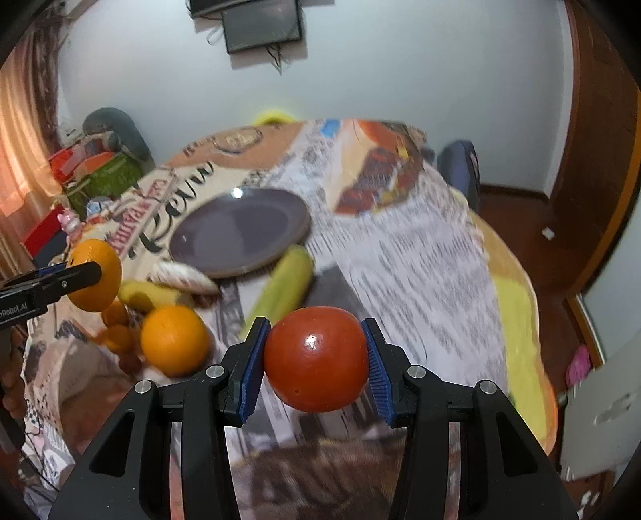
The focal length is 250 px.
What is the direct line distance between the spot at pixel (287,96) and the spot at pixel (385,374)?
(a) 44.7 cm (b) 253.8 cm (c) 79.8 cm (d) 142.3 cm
(d)
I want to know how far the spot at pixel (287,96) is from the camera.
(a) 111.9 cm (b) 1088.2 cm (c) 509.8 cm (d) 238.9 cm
(a)
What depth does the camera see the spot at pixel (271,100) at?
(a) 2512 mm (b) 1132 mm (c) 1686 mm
(b)
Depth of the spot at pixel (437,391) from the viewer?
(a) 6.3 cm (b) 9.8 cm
(a)
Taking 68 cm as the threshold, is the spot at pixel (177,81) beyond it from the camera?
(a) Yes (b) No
(a)
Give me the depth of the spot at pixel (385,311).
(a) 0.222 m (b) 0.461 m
(a)
